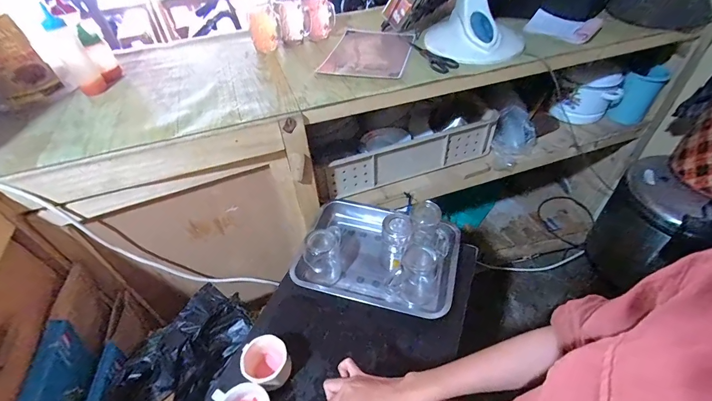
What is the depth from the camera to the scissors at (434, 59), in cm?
91.2
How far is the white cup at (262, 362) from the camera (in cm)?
60.7
